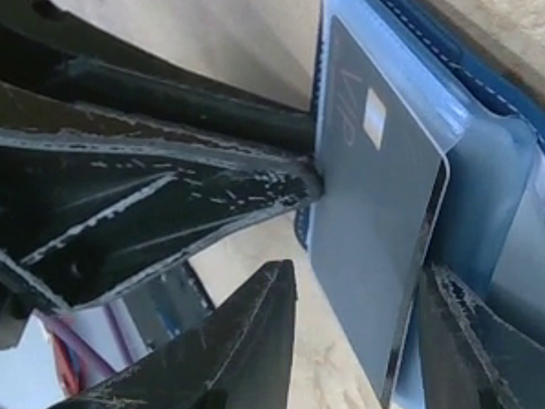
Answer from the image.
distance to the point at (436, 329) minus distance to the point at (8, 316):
-9.2 centimeters
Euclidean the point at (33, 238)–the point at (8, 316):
2.5 centimeters
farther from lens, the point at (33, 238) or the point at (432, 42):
The point at (33, 238)
